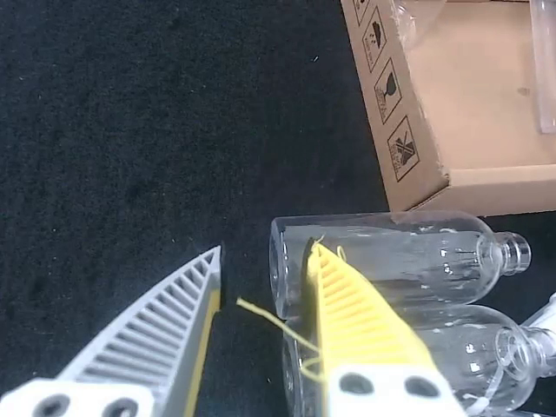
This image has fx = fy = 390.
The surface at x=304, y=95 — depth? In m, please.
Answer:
0.236m
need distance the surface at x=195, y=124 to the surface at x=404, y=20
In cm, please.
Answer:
14.7cm
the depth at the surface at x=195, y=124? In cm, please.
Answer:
22.4cm
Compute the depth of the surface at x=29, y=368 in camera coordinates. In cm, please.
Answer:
16.7cm
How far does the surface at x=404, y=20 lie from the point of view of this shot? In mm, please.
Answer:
248mm
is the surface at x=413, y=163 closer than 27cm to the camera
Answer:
yes
